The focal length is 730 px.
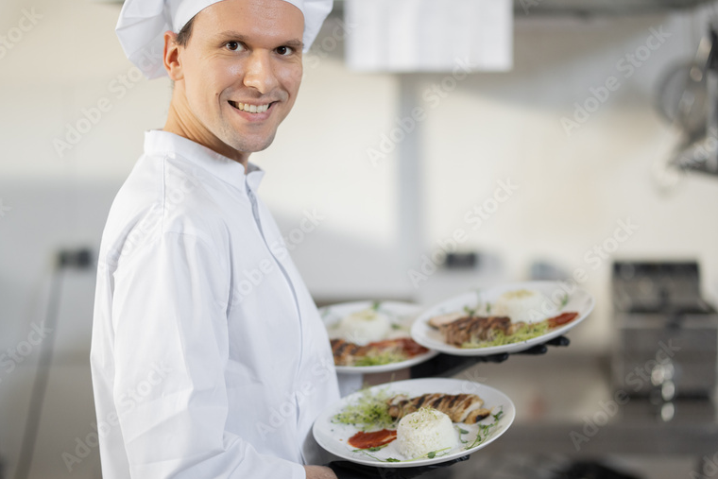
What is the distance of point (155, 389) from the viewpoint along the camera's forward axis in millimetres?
740

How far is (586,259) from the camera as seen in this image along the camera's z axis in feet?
8.00

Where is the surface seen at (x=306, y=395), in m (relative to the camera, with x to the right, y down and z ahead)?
(-0.07, 0.20, 0.95)

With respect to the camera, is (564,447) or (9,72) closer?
(564,447)

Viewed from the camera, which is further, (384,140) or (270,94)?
(384,140)

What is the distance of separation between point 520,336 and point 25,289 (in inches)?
80.7

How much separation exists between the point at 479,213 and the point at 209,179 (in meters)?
1.69

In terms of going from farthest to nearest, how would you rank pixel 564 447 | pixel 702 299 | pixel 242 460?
pixel 702 299 → pixel 564 447 → pixel 242 460

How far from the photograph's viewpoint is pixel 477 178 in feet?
8.08

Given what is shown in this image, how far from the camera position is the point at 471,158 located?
2464 mm

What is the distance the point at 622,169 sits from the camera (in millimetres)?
2412

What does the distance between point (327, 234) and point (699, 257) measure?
1.24 m

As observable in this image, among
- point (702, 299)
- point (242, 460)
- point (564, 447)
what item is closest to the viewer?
point (242, 460)

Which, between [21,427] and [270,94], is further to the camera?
[21,427]

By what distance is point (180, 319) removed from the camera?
740 millimetres

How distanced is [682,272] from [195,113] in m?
1.87

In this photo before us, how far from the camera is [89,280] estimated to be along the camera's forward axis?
2532 millimetres

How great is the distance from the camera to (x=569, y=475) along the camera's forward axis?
2.05 meters

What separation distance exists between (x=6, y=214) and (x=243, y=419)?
2.00 m

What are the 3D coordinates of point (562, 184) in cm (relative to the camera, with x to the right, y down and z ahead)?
(68, -18, 243)

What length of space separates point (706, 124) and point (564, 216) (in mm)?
544

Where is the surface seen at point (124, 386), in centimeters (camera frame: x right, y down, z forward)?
(-24, 15, 75)

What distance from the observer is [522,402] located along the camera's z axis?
81.5 inches
